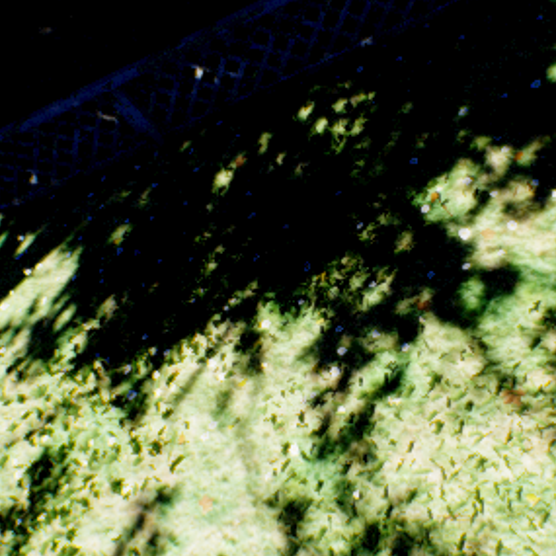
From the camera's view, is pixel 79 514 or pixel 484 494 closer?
pixel 484 494

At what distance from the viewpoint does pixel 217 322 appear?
573 centimetres

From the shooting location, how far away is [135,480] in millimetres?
5306

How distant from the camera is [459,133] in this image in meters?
5.56

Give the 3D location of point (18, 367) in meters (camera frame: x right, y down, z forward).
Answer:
(-2.60, 0.92, 6.80)

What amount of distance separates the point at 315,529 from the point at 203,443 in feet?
4.11

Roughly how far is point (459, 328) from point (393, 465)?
3.65 feet

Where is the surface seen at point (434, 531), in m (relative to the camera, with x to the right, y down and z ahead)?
(1.02, 1.63, 3.92)

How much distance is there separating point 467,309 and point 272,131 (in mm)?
3279

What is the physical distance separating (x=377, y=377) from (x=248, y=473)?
122 cm

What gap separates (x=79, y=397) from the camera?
6146 mm

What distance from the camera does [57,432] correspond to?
19.8 feet

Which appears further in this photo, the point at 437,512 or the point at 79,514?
the point at 79,514

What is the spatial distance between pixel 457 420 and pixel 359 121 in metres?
3.25

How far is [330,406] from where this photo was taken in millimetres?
4759

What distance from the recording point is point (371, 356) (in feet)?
15.8

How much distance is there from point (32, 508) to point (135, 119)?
13.8ft

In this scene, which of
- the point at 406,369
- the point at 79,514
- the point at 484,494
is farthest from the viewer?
the point at 79,514

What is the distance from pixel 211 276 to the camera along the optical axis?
6.09 meters

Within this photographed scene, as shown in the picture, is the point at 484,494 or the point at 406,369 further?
the point at 406,369

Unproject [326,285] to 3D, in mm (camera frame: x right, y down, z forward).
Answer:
(451, 69, 5330)

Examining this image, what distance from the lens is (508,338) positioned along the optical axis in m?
4.32

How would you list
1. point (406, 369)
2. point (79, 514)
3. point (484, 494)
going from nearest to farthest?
point (484, 494)
point (406, 369)
point (79, 514)
